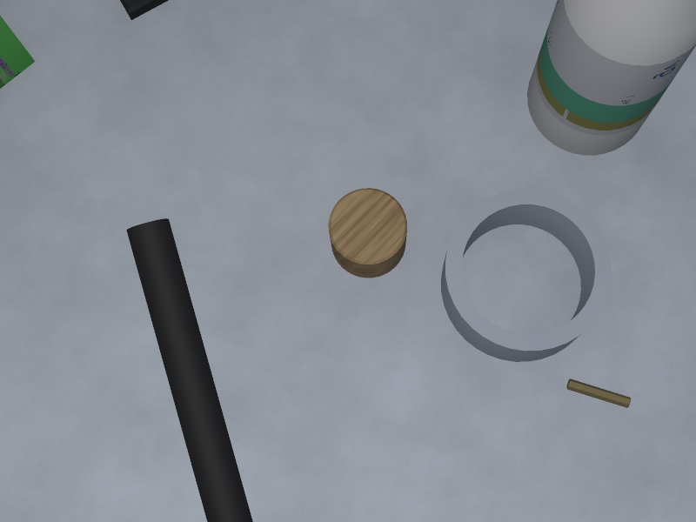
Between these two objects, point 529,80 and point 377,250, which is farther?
point 529,80

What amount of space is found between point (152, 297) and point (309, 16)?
0.850 ft

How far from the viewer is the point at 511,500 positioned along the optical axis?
69.0 centimetres

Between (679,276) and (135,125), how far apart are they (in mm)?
352

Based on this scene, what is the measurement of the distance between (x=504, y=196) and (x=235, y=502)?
0.777ft

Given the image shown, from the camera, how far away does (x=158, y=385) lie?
71.0 centimetres

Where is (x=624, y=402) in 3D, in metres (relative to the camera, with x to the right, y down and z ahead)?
(0.164, 0.084, 0.695)

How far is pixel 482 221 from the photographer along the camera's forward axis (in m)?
0.68

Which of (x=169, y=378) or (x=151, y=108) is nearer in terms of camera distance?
(x=169, y=378)

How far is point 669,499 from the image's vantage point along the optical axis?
688mm

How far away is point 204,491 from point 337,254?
0.584 ft

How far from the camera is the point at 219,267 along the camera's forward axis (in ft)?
2.38

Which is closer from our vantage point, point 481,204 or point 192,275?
point 481,204

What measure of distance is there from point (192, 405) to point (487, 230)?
0.23 m

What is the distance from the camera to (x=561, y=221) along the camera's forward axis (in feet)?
2.26

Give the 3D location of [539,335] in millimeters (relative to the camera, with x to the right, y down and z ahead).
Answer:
(108, 42, 662)

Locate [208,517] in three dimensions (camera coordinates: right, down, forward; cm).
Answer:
(-6.9, 12.7, 58.2)

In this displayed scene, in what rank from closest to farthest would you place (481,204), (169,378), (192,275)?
(169,378)
(481,204)
(192,275)

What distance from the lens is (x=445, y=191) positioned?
2.398 ft

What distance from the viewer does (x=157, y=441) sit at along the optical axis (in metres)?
0.70

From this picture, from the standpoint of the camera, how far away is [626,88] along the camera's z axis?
618 mm

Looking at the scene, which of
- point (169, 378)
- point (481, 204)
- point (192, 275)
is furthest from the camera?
point (192, 275)

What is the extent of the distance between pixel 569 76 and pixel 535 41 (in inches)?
4.76
